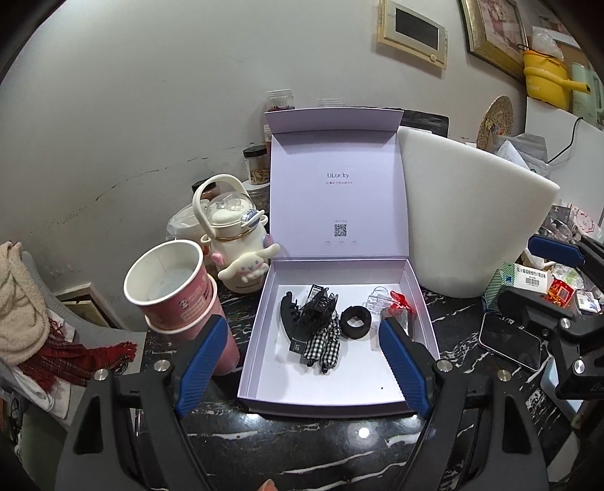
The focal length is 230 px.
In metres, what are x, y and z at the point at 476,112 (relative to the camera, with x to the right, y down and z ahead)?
(0.588, -0.479, 0.495)

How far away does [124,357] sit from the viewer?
0.56m

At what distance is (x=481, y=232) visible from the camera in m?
0.26

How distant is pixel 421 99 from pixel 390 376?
2.173ft

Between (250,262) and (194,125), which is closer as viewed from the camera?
(250,262)

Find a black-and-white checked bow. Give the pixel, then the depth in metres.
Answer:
(322, 345), 0.270 metres

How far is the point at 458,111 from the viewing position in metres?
0.49

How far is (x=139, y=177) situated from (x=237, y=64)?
14.09 inches

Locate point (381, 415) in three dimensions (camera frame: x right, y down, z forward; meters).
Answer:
(0.096, 0.192, 0.217)

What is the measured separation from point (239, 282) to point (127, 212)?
1.425 ft

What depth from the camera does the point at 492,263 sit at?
28.0cm

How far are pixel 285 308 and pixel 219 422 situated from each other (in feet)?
0.64

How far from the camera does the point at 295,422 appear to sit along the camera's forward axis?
0.22 metres

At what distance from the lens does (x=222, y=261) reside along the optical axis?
0.33m

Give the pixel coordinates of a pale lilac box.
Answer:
[261, 328]

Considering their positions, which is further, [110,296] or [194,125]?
[110,296]

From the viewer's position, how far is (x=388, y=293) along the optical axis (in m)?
0.36

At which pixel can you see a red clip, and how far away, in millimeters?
[402, 301], 301 millimeters

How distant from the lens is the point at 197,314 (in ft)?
0.64

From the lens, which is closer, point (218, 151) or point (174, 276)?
point (174, 276)

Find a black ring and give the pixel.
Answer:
(354,321)
